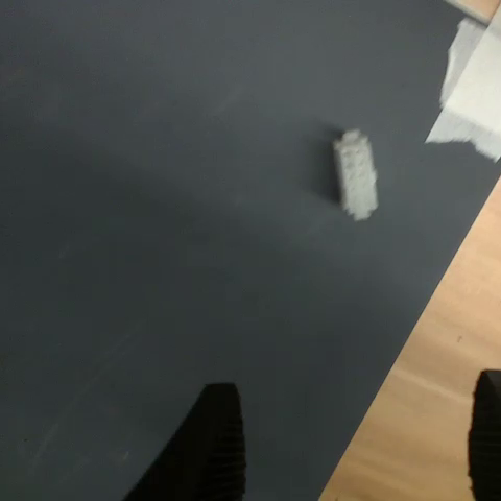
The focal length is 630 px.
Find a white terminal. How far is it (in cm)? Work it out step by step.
Location: (357, 172)
Opposite edges: (351, 130), (362, 219)
Size in the image = √((362 − 351)² + (219 − 130)²) = 90 px
Actual size ≈ 3.2 cm
Distance = focal length × actual size ÷ size in the image = 630 × 3.2 ÷ 90 = 22.4 cm
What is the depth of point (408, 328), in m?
0.264
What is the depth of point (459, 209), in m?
0.252
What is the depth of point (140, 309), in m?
0.249
